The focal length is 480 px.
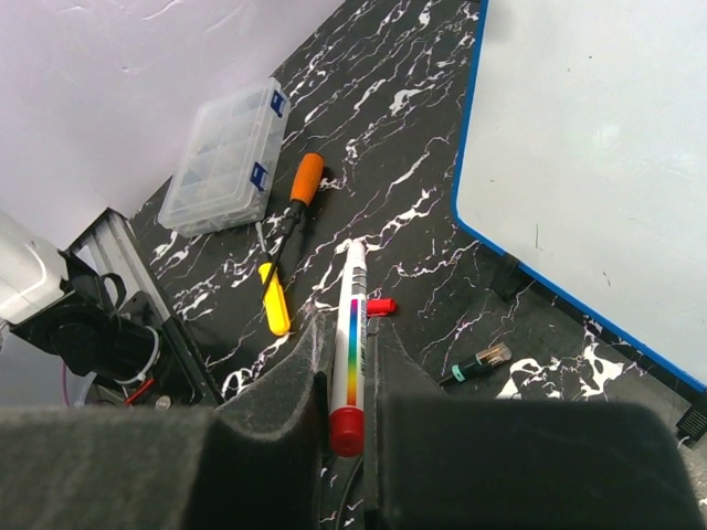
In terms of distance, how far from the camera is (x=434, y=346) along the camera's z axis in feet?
1.25

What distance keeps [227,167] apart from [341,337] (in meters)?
0.49

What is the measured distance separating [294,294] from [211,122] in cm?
30.1

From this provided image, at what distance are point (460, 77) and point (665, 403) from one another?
1.248ft

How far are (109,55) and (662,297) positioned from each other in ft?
2.25

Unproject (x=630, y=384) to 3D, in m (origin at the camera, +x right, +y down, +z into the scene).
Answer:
(0.180, 0.078, 0.299)

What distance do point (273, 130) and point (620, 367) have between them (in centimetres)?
46.5

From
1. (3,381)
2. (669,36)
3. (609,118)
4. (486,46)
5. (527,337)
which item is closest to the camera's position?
(669,36)

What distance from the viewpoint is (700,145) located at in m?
0.22

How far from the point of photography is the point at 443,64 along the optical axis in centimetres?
54.2

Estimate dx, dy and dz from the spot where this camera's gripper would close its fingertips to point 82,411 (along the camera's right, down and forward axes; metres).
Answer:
(-0.020, -0.009, -0.115)

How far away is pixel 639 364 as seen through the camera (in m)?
0.30

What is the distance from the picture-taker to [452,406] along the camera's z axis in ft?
0.11

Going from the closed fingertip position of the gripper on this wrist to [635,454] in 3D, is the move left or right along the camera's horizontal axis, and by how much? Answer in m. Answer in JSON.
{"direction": "right", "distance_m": 0.018}

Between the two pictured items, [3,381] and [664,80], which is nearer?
[664,80]

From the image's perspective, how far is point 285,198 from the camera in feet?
1.84

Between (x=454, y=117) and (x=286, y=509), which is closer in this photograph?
(x=286, y=509)

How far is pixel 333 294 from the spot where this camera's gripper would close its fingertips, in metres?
0.31

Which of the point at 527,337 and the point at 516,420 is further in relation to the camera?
the point at 527,337

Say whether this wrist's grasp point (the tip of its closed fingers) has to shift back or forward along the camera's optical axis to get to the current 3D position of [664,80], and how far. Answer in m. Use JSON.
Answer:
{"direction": "forward", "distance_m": 0.079}

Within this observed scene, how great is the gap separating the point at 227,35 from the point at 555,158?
0.57m

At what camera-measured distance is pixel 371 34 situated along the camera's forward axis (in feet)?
2.10

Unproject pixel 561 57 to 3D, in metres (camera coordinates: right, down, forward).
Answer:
(0.121, -0.121, 0.272)

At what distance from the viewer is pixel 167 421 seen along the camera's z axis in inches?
1.32

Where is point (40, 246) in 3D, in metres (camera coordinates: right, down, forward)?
(-0.265, -0.015, 0.419)

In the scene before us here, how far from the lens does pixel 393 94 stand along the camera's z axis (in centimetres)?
55.8

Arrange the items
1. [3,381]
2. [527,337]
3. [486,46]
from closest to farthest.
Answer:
[486,46], [527,337], [3,381]
